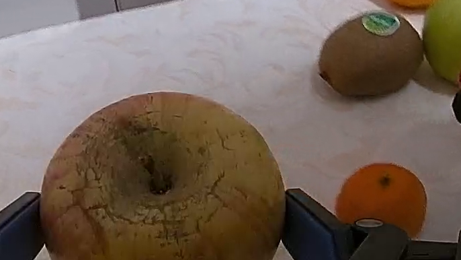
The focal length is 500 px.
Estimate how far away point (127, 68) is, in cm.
31.4
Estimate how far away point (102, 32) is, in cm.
34.7
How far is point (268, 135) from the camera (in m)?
0.256
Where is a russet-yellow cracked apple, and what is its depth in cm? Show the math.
Position in the image: (164, 205)
Opposite edges: (40, 208), (284, 208)
Span in the image = 284 - 40 = 244 px
Physical span ≈ 6.5 cm
Distance from the camera = focal length × physical span / span in the image = 500 × 6.5 / 244 = 13.3 cm
